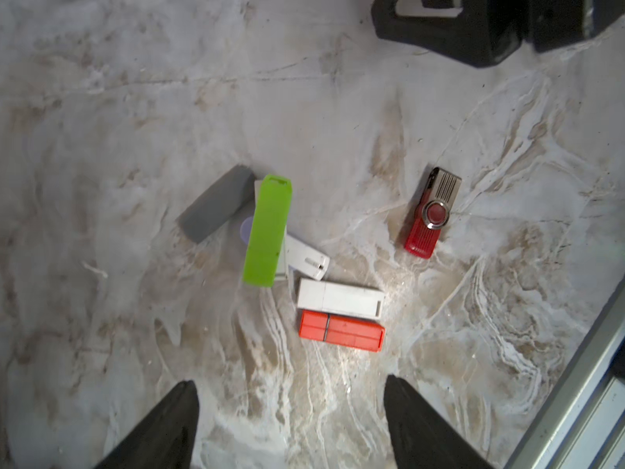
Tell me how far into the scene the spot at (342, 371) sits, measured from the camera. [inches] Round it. It's roughly 7 inches from the lens.
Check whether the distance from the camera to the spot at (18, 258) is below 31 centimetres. yes
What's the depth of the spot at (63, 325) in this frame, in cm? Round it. 15 centimetres, roughly.
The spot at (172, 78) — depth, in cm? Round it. 16 centimetres from the camera.
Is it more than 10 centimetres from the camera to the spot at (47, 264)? yes
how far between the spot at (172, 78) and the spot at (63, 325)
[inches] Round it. About 6 inches.
